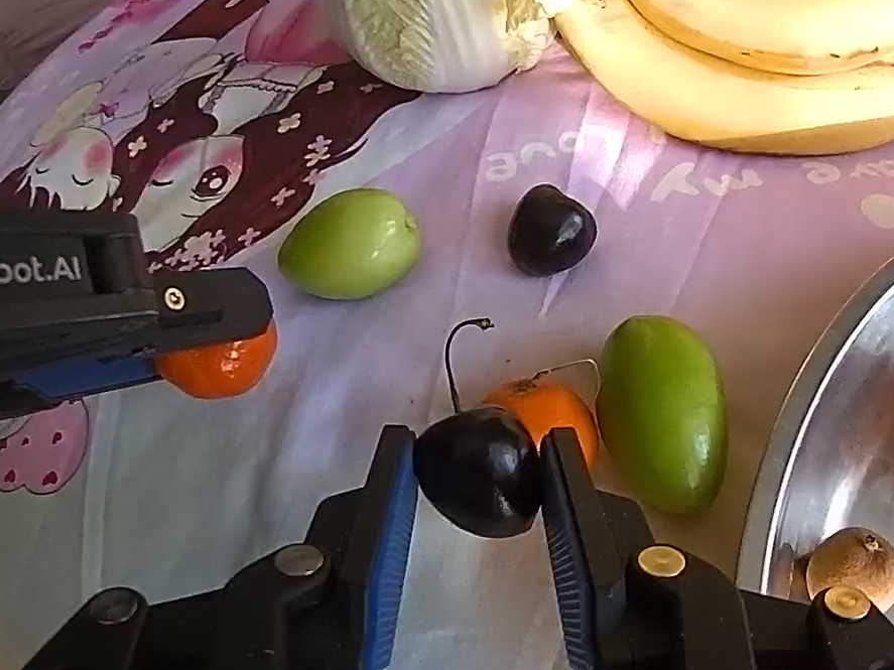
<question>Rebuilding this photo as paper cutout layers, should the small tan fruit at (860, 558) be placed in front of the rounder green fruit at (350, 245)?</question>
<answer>Yes.</answer>
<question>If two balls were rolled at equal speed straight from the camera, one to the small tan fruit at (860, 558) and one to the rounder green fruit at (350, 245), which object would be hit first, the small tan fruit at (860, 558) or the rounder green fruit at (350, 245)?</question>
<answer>The small tan fruit.</answer>
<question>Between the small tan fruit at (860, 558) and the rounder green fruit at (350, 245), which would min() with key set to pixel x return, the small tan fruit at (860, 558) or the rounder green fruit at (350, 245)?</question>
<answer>The rounder green fruit.</answer>
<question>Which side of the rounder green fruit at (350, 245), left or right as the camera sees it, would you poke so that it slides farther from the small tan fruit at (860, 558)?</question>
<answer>Right.</answer>
